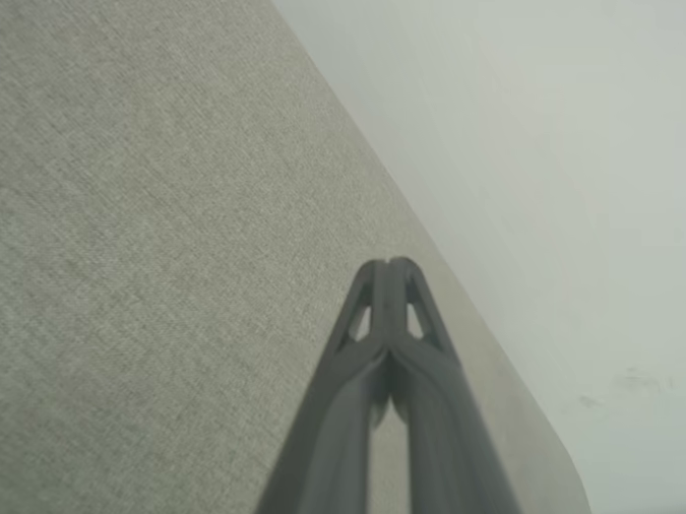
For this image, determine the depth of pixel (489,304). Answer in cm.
The distance from the camera to pixel (489,304) is 80.7 centimeters.

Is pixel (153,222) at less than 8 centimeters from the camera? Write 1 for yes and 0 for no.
0

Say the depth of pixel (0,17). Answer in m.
The depth of pixel (0,17) is 0.183 meters.

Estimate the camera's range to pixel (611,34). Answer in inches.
The distance from the camera to pixel (611,34) is 20.5 inches.

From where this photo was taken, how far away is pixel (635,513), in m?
Seen from the camera, pixel (635,513) lies at a depth of 1.090 meters.

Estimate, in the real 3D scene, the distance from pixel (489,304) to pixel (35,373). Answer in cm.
Between pixel (489,304) and pixel (35,373), the distance is 73.0 centimeters.

